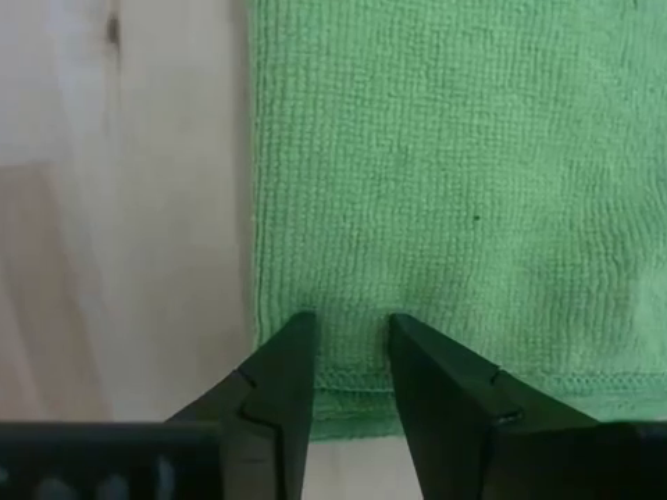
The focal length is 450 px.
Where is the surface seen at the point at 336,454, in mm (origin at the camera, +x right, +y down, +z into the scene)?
(1, 53, 116)

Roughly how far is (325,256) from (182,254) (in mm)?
33

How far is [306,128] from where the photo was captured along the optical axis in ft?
0.33

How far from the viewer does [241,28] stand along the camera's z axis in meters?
0.10

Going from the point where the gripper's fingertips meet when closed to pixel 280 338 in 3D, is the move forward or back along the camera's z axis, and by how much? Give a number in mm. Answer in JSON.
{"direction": "back", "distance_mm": 22}

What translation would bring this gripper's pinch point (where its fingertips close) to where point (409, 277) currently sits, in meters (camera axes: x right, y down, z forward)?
(0.014, -0.012, 0.003)

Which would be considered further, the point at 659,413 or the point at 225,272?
the point at 659,413

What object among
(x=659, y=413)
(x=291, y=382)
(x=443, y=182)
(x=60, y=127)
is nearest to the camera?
(x=291, y=382)

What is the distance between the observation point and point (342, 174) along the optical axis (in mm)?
105

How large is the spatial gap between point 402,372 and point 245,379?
0.04m

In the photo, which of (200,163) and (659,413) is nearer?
(200,163)

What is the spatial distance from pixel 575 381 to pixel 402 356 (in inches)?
2.53

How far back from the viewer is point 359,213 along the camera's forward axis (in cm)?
10.7

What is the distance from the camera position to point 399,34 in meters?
0.10

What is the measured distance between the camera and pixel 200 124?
0.321 ft

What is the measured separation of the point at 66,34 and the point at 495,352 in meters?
0.12

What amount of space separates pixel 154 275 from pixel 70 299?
1.9 centimetres

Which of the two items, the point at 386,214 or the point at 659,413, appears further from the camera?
the point at 659,413

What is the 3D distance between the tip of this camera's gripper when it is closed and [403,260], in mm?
21

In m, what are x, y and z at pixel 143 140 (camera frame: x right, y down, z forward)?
(-0.041, -0.024, 0.095)

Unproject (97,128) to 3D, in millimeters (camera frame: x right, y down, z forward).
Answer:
(-50, -26, 93)

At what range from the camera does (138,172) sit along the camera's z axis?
3.76 inches

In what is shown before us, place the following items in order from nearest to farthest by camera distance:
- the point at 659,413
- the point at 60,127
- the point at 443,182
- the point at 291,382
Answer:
the point at 291,382, the point at 60,127, the point at 443,182, the point at 659,413

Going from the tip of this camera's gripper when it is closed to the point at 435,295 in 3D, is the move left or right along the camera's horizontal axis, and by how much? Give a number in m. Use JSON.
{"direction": "right", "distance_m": 0.021}

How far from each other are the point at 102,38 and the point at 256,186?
0.04m

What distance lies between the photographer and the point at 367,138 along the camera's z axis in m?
0.11

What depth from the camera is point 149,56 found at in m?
0.09
